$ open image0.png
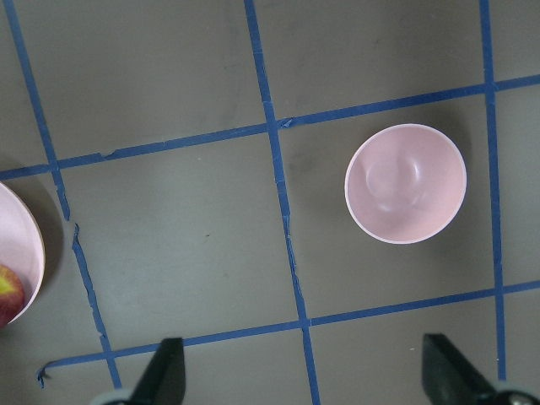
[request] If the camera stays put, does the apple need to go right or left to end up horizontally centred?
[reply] right
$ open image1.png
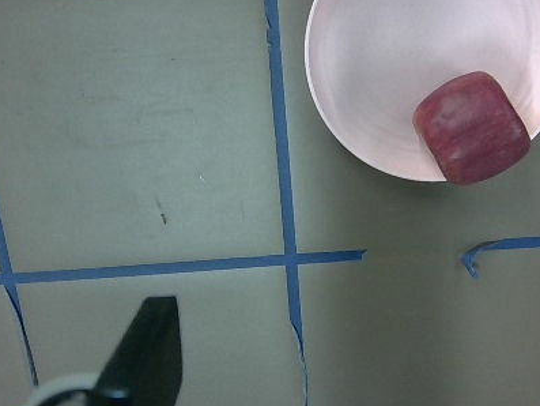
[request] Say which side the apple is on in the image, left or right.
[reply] right
